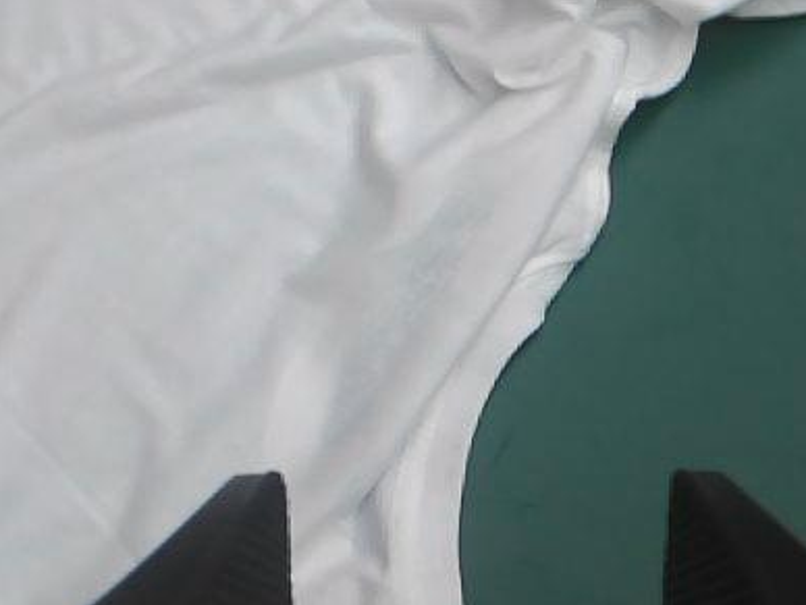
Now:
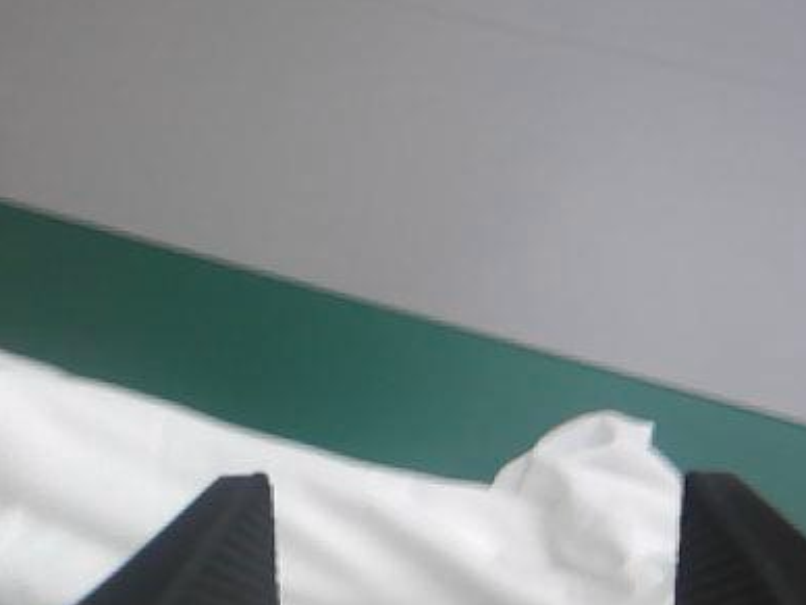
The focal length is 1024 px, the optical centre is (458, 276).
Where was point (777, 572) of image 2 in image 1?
on the gripper
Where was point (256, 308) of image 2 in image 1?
out of view
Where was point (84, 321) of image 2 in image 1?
out of view
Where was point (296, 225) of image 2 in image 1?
out of view
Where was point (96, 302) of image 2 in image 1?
out of view
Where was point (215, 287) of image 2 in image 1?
out of view
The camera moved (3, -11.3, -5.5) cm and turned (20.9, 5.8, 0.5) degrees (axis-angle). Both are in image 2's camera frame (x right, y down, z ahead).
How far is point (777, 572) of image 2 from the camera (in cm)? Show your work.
Same point in image 1: it moves with the camera, so can't triangulate
Depth: about 9.3 cm
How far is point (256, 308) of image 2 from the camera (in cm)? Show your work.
Same point in image 1: out of view, so can't triangulate
Depth: about 72.0 cm
